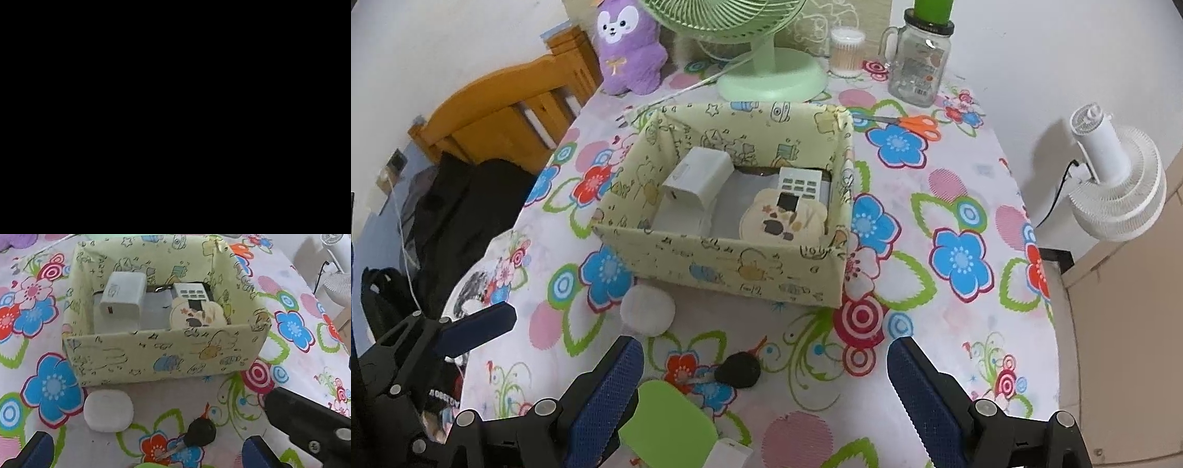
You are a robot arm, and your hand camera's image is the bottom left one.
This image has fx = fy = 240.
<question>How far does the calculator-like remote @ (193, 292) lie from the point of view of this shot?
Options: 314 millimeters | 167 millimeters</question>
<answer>314 millimeters</answer>
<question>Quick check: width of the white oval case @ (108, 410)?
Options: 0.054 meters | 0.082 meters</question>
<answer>0.054 meters</answer>
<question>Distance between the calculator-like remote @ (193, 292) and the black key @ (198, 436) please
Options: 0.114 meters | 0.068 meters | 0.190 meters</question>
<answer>0.190 meters</answer>
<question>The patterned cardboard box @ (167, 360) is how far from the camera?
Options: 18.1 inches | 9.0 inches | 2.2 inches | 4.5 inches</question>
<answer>9.0 inches</answer>
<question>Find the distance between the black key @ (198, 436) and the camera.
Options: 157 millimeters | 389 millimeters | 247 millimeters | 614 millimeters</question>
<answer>247 millimeters</answer>
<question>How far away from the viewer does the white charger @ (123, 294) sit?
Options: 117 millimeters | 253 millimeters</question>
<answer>253 millimeters</answer>
